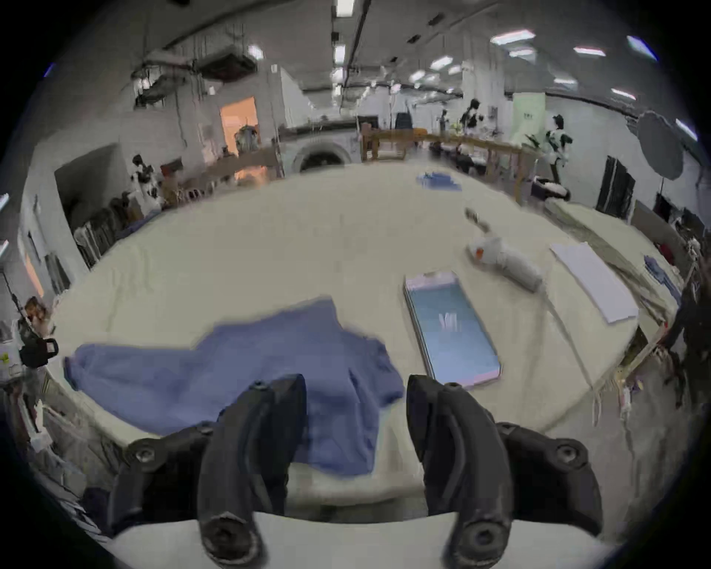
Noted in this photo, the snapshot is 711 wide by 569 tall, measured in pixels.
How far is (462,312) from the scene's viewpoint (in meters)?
0.22

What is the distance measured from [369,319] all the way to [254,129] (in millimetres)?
2004

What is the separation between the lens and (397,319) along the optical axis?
0.24 metres

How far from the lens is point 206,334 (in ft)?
0.79

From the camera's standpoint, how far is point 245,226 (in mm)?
512

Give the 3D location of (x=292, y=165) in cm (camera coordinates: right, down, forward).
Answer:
(-47.7, -90.5, 139.7)

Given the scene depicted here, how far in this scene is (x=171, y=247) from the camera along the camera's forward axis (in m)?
0.50

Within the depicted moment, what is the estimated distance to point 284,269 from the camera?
33.9 cm

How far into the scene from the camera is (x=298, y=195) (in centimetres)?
66.9

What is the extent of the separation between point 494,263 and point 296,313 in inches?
11.85

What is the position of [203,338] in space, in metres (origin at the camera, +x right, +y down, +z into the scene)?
(-0.210, 0.074, 0.236)

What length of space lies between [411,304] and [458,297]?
0.203 ft

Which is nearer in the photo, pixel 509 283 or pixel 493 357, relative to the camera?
pixel 493 357

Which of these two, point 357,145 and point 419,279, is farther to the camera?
point 357,145

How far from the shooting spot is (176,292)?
32.2 centimetres

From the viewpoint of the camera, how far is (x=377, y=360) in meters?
0.20

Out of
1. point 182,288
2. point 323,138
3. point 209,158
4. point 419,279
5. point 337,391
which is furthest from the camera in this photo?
point 209,158

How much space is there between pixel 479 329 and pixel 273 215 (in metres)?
0.56

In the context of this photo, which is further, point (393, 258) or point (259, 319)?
point (393, 258)

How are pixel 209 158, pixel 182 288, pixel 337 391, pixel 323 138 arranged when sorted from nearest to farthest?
1. pixel 337 391
2. pixel 182 288
3. pixel 323 138
4. pixel 209 158

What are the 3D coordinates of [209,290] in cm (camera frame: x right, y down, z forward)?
(-25.7, 1.1, 31.4)

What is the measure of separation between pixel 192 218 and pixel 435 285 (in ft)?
3.16

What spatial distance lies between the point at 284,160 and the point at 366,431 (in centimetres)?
169.6
